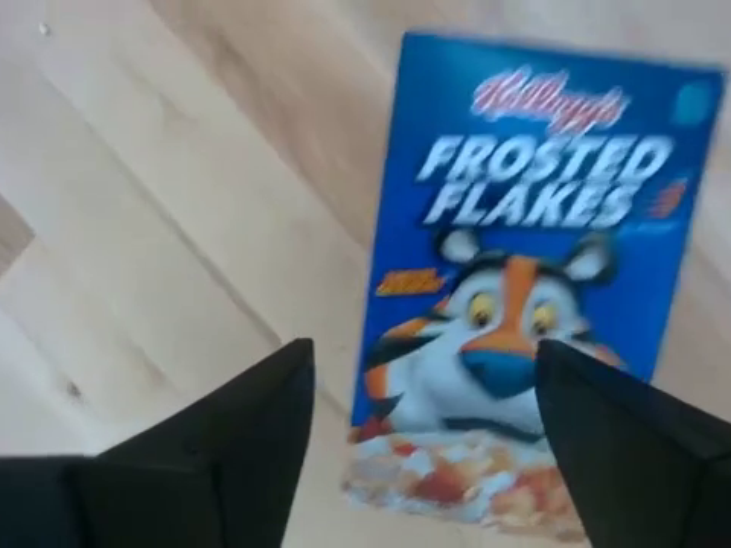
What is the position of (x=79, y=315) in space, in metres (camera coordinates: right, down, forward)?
(-0.106, 0.016, 0.183)

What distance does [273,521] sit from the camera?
78 millimetres

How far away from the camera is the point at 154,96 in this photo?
0.547 ft

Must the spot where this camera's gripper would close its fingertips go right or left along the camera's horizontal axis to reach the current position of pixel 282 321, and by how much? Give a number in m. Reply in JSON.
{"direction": "left", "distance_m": 0.043}

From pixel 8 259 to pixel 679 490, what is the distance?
215 millimetres

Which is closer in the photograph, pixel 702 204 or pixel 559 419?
pixel 559 419

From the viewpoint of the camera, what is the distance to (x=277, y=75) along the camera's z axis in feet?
0.525

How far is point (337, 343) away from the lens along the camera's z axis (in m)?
0.171

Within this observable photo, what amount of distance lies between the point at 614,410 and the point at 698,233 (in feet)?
0.353

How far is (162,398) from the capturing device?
184 mm

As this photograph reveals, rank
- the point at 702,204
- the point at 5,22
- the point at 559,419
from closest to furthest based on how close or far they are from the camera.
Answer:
the point at 559,419 → the point at 702,204 → the point at 5,22

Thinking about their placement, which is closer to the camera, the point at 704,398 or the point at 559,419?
the point at 559,419

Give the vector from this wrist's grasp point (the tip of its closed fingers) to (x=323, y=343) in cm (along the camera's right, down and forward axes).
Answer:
(-2.8, 0.5, 6.3)

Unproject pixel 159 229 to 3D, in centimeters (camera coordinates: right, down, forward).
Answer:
(-7.2, -1.6, 17.4)

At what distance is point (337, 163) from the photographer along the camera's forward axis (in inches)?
6.38

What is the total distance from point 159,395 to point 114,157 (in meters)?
0.087

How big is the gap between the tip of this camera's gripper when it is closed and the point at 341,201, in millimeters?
73

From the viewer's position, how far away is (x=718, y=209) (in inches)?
5.83

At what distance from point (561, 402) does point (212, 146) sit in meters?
0.135

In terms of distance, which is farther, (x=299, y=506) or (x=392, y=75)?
(x=299, y=506)

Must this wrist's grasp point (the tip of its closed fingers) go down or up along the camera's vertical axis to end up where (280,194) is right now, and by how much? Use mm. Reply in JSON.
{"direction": "up", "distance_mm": 46}

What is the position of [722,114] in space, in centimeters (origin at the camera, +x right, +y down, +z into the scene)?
(10.8, -4.8, 14.4)

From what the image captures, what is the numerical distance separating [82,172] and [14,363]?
80 millimetres

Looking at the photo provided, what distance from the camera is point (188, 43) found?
0.533ft

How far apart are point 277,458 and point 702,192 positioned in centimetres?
14.8

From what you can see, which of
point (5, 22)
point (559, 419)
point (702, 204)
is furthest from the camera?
point (5, 22)

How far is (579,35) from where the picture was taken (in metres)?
0.146
